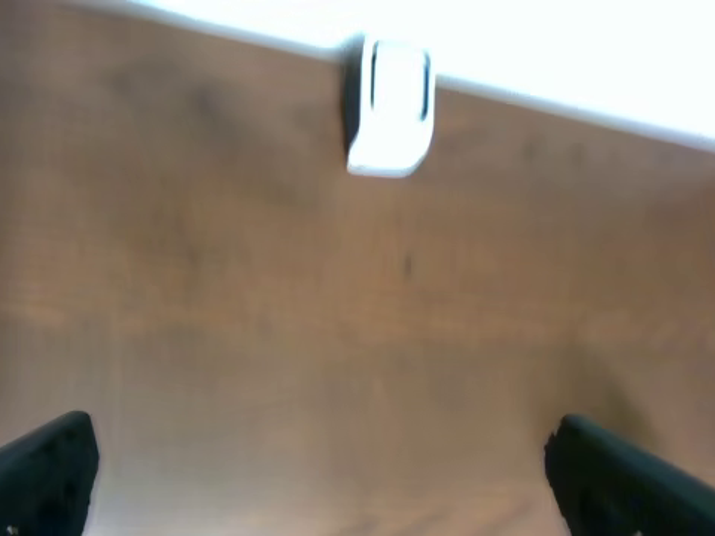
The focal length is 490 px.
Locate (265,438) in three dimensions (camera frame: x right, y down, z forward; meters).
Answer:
(-0.087, 0.161, 0.450)

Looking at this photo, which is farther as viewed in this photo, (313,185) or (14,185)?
(313,185)

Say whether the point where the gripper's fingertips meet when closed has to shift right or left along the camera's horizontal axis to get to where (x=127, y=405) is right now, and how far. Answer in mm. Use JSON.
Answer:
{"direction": "left", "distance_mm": 194}

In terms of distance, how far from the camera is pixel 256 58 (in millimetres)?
549

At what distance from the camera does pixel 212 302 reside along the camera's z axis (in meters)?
0.461

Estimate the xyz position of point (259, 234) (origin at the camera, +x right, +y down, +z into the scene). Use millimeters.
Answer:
(-102, -35, 497)

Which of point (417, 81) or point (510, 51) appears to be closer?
point (417, 81)

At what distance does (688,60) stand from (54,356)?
808mm

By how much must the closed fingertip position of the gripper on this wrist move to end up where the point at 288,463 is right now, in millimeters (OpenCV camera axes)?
(-58, 152, 358)

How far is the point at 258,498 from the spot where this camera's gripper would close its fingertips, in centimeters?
39.1

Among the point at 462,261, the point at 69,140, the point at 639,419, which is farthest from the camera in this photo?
the point at 639,419

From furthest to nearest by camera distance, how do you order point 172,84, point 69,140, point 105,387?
1. point 172,84
2. point 69,140
3. point 105,387

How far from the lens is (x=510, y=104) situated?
27.39 inches

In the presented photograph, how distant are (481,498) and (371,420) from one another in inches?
5.97

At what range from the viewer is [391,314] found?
0.536 meters

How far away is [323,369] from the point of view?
49.0 cm

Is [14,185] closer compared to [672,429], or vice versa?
[14,185]

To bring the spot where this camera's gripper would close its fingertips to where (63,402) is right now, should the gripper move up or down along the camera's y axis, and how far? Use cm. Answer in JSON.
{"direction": "down", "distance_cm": 8.1}

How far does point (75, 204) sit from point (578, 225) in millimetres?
622

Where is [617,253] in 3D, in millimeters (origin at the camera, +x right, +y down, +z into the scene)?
(362, -20, 706)

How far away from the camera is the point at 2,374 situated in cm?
37.5

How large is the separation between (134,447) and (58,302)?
144 millimetres

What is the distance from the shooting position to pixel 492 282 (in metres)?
0.604

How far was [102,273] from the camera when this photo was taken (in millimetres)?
427

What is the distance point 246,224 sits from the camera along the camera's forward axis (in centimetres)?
49.4

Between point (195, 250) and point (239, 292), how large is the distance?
5.9cm

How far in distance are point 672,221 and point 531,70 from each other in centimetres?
33.8
